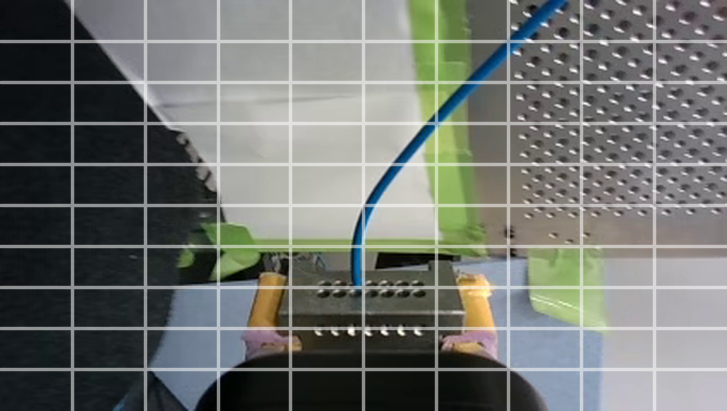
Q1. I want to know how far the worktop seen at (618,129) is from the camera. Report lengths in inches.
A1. Around 16.5in.

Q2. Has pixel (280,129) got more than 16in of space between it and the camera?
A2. yes

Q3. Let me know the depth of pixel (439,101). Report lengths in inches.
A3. Roughly 17.1in.

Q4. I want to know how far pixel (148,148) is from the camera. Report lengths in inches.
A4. Its depth is about 21.4in.

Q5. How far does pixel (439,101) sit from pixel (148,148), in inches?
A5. It comes to 12.3in.

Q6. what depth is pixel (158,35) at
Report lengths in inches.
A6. Its depth is about 18.4in.

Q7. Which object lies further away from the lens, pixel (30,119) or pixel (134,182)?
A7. Farther: pixel (134,182)

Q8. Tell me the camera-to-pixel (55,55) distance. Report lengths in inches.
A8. The camera is 18.3in from pixel (55,55).

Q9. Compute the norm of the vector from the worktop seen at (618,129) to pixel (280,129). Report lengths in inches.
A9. About 11.9in, straight-line.

